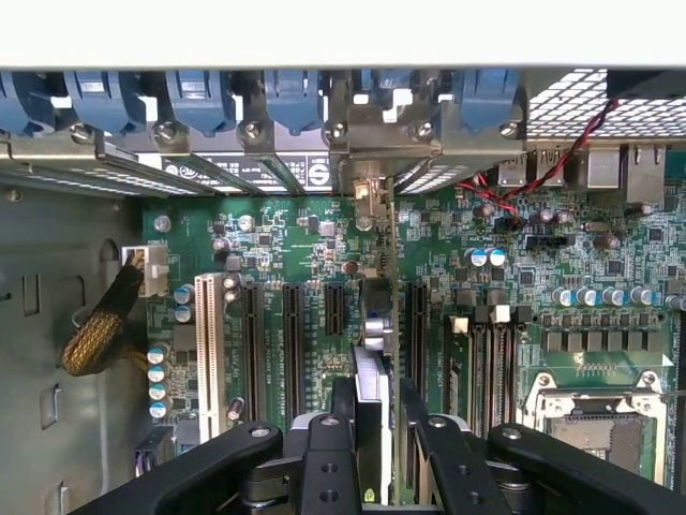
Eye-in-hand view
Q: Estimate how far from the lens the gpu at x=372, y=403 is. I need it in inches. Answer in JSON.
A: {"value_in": 4.9}
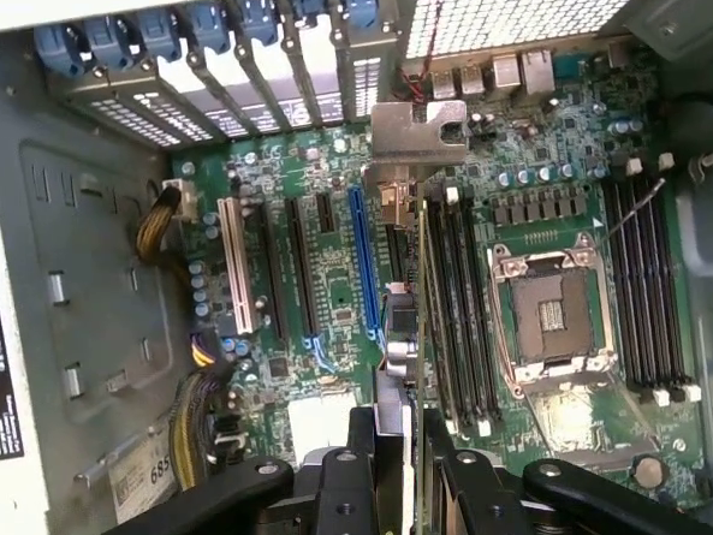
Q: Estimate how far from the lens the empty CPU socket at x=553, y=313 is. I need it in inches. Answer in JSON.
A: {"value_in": 12.1}
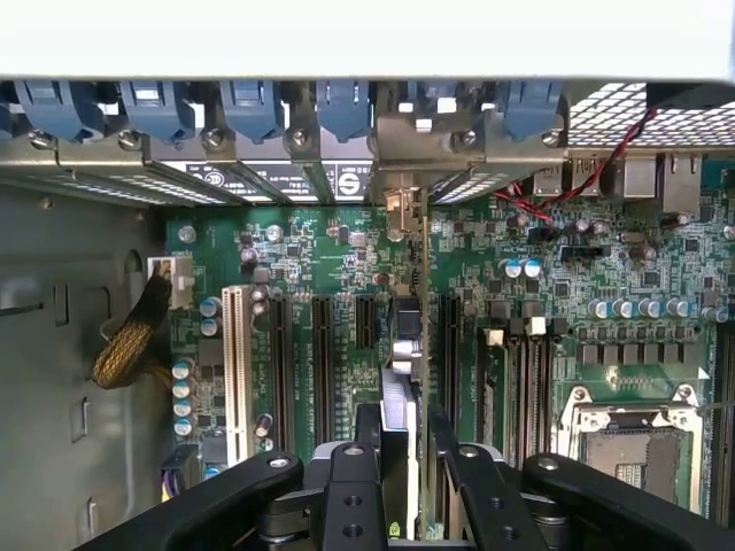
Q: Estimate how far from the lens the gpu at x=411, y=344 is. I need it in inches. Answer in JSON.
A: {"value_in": 5.8}
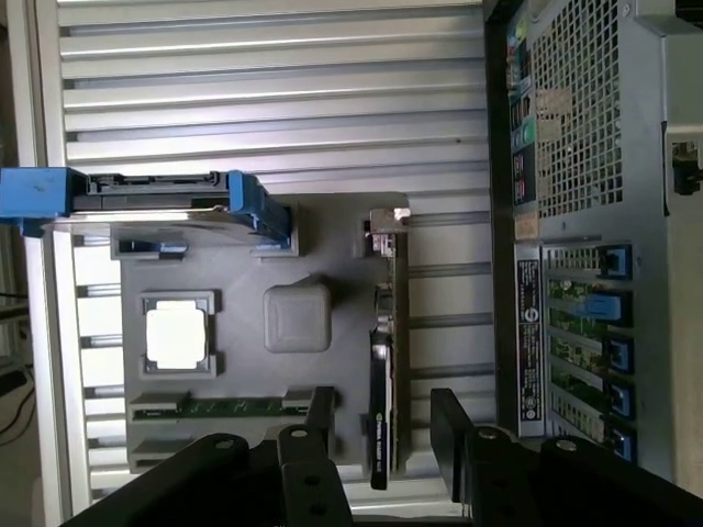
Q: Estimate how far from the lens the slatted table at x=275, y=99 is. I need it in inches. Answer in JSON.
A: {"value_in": 13.2}
